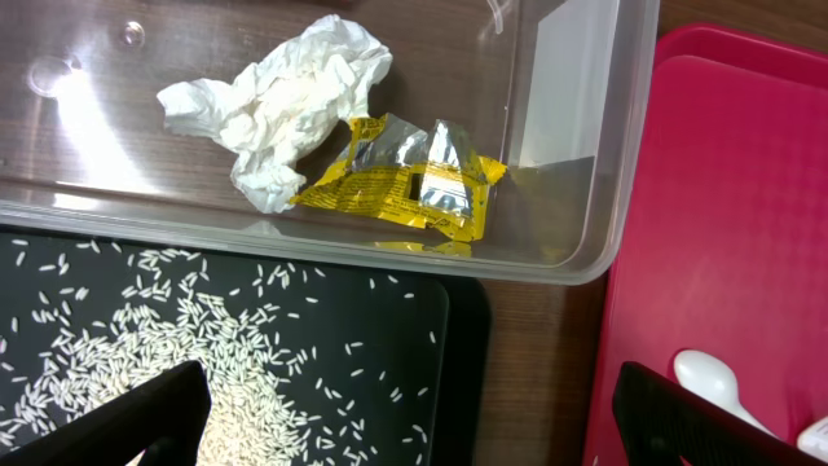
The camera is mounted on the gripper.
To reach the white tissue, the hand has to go left.
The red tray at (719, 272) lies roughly 27.7 cm from the fingertips.
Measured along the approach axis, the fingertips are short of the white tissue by 12.6 cm.
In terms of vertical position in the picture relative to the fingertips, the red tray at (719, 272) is further up.
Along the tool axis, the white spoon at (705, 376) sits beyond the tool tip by 13.2 cm.
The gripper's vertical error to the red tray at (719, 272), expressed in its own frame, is 7.4 cm down.
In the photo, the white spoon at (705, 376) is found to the right of the gripper.
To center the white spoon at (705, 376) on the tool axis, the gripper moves 19.0 cm right and 13.0 cm down.
